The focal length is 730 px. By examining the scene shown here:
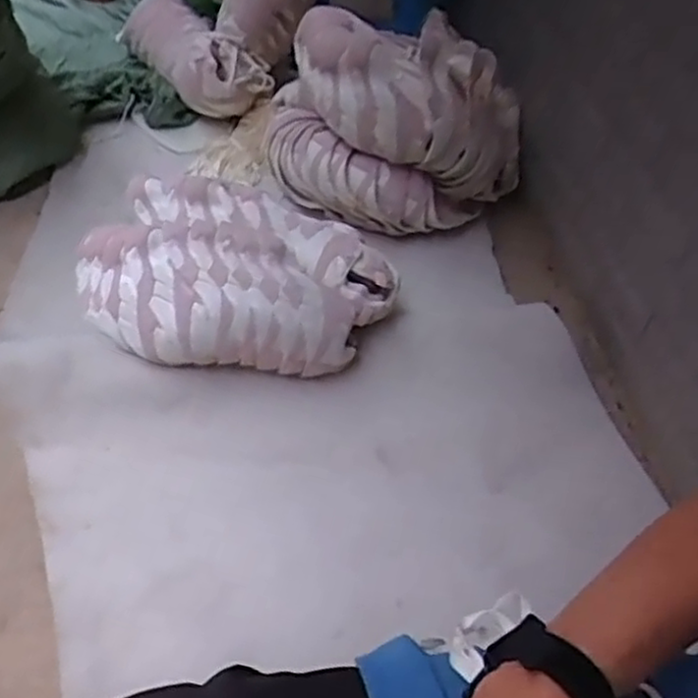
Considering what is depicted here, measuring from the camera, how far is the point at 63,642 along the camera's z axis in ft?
2.58

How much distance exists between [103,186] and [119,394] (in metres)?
0.51

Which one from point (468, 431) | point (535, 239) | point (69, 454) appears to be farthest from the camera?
point (535, 239)

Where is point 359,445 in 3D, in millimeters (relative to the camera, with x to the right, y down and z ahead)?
(14, 136, 1029)

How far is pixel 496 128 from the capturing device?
126.8 cm

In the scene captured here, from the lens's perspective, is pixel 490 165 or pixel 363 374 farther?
pixel 490 165

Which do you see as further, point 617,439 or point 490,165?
point 490,165

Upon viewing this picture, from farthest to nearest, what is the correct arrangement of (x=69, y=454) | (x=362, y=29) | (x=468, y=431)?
1. (x=362, y=29)
2. (x=468, y=431)
3. (x=69, y=454)

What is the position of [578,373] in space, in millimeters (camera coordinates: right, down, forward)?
(352, 37, 1124)

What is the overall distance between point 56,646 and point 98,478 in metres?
0.21

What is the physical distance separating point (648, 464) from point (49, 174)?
3.752 ft

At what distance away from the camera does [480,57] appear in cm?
116.4

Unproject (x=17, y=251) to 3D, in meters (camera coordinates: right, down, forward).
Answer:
(-0.567, -0.167, 1.253)

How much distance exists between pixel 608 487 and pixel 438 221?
0.54 metres

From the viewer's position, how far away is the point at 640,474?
102.9 cm

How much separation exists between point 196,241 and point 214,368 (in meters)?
0.18

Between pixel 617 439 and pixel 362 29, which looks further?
pixel 362 29

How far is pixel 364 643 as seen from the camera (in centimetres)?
82.2

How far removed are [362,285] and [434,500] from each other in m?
0.32

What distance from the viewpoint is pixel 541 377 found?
111.8 cm

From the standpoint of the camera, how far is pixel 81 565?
2.808 feet

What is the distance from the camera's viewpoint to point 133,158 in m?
1.40

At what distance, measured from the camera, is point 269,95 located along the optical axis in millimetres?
1479
